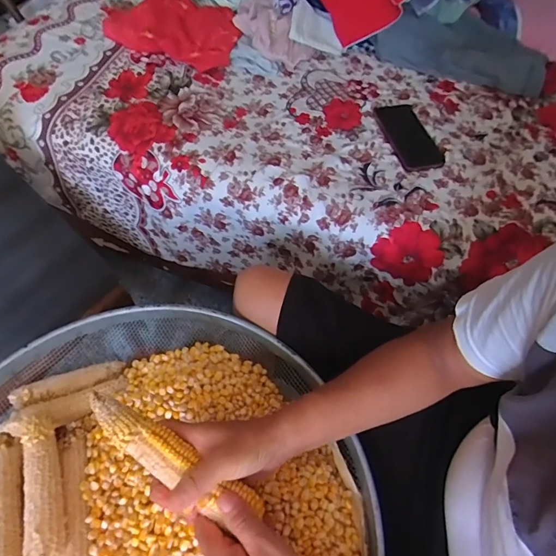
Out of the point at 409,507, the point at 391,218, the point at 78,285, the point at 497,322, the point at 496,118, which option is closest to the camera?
the point at 497,322

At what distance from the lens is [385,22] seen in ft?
2.89

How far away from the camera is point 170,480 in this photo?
1.262 feet

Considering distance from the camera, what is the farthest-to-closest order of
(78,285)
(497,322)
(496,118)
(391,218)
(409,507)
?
(496,118) → (78,285) → (391,218) → (409,507) → (497,322)

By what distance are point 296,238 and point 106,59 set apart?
0.52 meters

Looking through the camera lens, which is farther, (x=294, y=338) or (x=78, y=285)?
(x=78, y=285)

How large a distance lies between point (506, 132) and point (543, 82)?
21.2 cm

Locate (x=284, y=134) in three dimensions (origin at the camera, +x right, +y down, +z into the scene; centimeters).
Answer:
(1.1, -26.0, 71.1)

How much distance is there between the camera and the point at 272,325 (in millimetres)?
526

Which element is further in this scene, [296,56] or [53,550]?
[296,56]

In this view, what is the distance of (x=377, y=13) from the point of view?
0.85 meters

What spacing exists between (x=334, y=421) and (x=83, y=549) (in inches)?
11.27

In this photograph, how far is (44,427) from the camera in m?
0.44

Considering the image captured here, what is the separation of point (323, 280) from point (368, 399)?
1.069 ft

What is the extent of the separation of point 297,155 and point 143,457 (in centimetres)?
51.6

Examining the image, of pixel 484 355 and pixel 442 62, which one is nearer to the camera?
pixel 484 355

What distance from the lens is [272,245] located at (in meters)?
0.72

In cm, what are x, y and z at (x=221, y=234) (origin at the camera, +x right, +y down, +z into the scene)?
(-10.6, -8.2, 73.3)

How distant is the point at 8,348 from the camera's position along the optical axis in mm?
633

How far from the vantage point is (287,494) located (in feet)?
1.44

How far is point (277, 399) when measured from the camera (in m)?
0.52

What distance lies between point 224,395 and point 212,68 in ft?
2.12

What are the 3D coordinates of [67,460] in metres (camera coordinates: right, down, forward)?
(-0.236, 0.205, 0.438)
